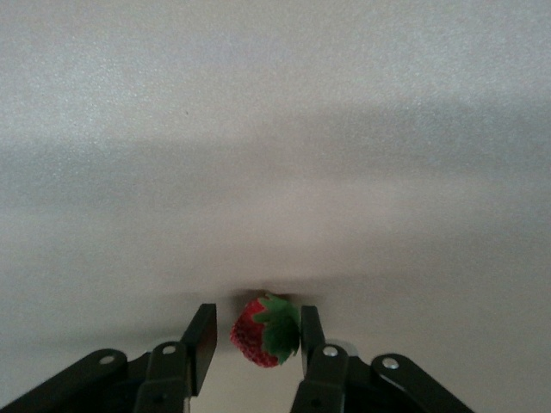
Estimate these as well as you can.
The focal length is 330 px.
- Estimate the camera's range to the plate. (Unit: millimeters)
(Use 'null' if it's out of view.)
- null
